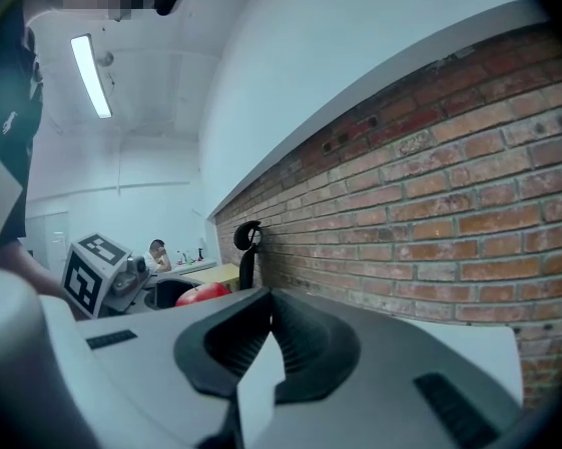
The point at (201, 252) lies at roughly 80.6 inches from the camera.
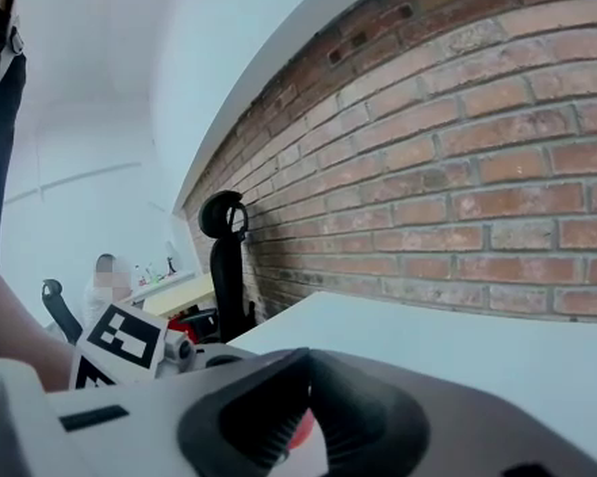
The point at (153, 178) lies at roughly 75.0 inches from the camera.
